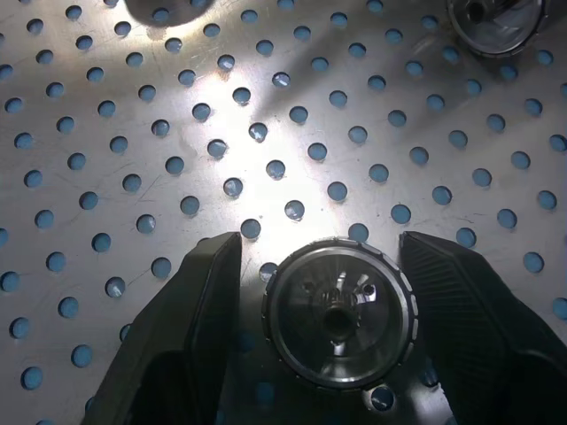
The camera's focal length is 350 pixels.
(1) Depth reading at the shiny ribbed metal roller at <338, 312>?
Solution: about 8.8 cm
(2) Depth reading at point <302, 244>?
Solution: about 10.8 cm
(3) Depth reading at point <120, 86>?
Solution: about 12.3 cm
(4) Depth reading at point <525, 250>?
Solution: about 10.7 cm
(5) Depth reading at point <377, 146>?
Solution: about 11.6 cm
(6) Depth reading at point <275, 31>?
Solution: about 12.8 cm
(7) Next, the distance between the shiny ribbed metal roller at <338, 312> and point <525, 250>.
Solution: about 6.5 cm
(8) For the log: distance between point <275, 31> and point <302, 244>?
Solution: about 8.0 cm
